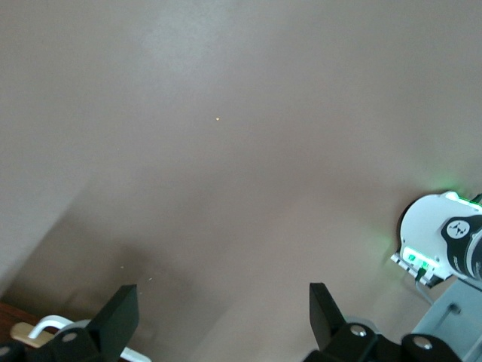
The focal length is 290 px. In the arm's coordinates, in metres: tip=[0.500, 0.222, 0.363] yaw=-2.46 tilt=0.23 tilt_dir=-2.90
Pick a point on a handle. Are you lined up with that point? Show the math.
Handle: pixel (45, 322)
Going straight down, the gripper lands at: (191, 173)
Offset right in the picture ~ -0.197 m
Offset up in the picture ~ -0.154 m
Picture right, in the arm's axes = (cos(yaw), sin(yaw)) = (cos(-2.46), sin(-2.46)) = (-0.777, -0.630)
Picture up, in the arm's axes = (-sin(yaw), cos(yaw)) = (0.630, -0.777)
Move = offset right * picture right + offset up * picture up = -0.197 * (-0.777, -0.630) + (-0.154) * (0.630, -0.777) = (0.056, 0.244) m
New position = tip + move = (0.500, 0.222) + (0.056, 0.244) = (0.556, 0.466) m
Distance to move = sqrt(0.056**2 + 0.244**2) = 0.250 m
Lined up (within 0.02 m)? 0.250 >= 0.02, so no
